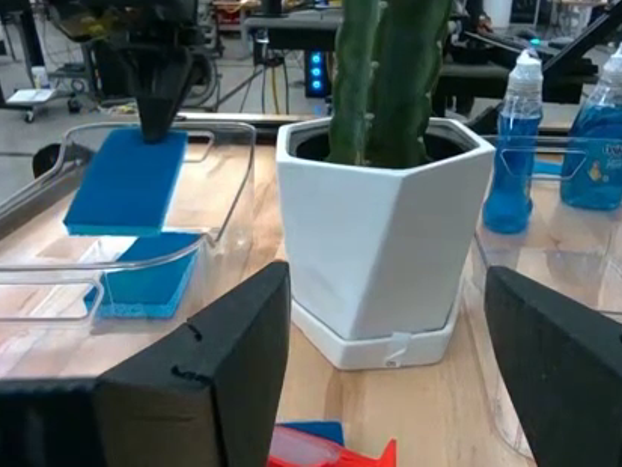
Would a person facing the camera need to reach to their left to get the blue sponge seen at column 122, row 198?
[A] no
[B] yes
A
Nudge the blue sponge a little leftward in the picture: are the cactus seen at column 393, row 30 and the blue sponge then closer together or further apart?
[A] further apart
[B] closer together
A
